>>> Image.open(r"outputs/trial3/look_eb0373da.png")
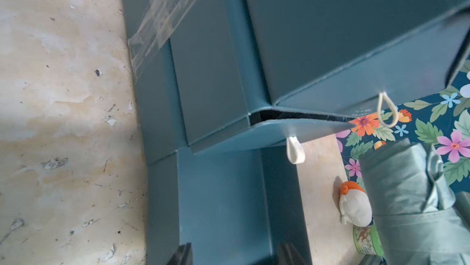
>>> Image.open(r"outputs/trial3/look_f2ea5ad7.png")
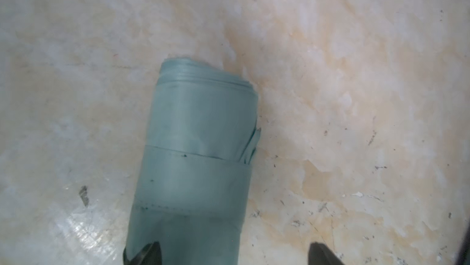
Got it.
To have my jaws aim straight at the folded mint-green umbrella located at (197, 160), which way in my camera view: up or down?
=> up
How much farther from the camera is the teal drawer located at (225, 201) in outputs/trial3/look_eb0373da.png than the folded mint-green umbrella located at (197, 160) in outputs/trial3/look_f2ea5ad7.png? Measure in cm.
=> 13.2 cm
